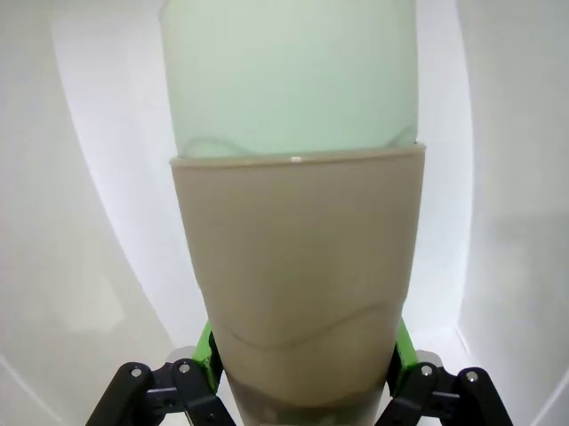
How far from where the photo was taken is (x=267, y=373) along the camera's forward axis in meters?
0.085

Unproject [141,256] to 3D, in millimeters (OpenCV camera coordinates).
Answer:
(-137, 34, 282)

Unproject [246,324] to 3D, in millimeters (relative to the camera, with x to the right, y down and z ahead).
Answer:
(-10, 26, 79)

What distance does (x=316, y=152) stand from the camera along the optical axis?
0.059 meters

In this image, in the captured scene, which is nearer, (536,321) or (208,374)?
(208,374)

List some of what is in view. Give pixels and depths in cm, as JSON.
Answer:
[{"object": "tan cup", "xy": [298, 284], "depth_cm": 7.0}]

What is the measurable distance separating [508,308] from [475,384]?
9.27 inches

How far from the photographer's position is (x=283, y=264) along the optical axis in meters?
0.068

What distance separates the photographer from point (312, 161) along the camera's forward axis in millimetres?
58

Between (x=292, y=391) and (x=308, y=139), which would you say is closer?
(x=308, y=139)

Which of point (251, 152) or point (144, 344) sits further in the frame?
point (144, 344)

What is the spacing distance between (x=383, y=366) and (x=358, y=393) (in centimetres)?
1.2

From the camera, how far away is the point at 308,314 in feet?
0.241

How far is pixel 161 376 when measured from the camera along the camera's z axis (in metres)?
0.090

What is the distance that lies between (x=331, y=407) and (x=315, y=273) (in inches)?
2.15

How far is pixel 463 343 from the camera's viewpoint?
0.244m

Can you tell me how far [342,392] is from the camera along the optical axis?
0.088 metres

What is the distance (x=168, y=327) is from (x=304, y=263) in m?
0.248
